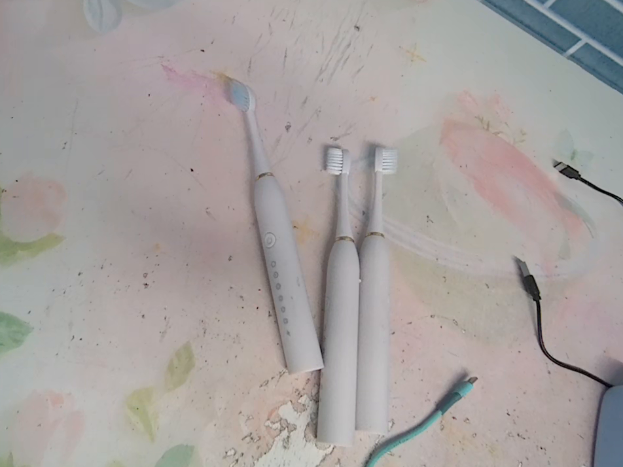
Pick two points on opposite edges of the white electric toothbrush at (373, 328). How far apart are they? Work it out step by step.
Actual size: about 21.1 cm
Opposite edges: (370, 432), (380, 147)
Apparent size = sqrt((380 - 370)^2 + (432 - 147)^2) = 285 px
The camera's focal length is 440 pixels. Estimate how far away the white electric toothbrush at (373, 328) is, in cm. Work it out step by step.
Depth = focal length * actual size / apparent size = 440 * 21.1 / 285 = 32.6 cm
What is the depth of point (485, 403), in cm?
34.2
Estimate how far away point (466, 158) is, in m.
0.411
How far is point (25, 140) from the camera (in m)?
0.304
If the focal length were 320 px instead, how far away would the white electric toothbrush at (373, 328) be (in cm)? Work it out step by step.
Depth = focal length * actual size / apparent size = 320 * 21.1 / 285 = 23.7 cm
